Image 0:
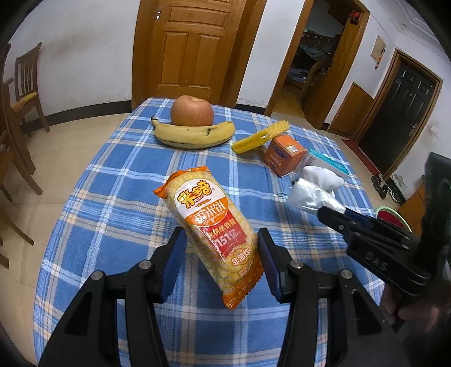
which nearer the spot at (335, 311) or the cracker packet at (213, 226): The spot at (335, 311)
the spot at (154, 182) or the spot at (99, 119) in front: The spot at (154, 182)
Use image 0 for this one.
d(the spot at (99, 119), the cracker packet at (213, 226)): 66.3 inches
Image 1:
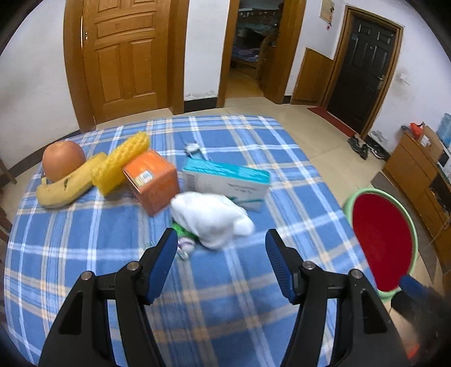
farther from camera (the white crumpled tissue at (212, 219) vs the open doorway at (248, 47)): The open doorway
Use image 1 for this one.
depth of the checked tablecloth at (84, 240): 5.7 inches
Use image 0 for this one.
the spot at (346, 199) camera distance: 10.9 inches
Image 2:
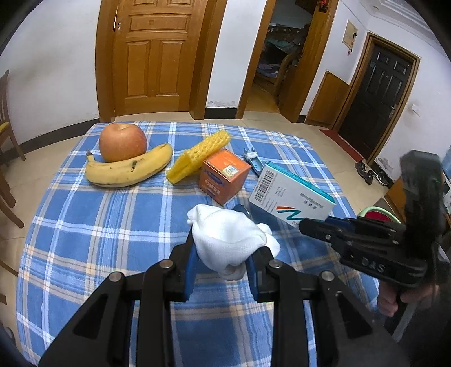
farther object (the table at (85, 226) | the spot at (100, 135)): The spot at (100, 135)
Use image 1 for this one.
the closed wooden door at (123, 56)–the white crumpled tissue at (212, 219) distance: 65.7 inches
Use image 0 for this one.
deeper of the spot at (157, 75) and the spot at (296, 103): The spot at (296, 103)
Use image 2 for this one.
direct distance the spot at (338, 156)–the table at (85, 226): 89.6 inches
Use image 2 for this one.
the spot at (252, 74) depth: 55.2 inches
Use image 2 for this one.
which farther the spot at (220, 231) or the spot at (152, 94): The spot at (152, 94)
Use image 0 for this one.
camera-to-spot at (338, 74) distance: 57.0 inches
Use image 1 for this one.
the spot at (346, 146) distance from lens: 61.7 inches
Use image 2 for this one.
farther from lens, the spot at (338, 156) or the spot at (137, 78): The spot at (338, 156)
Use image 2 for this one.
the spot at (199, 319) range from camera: 5.0 inches
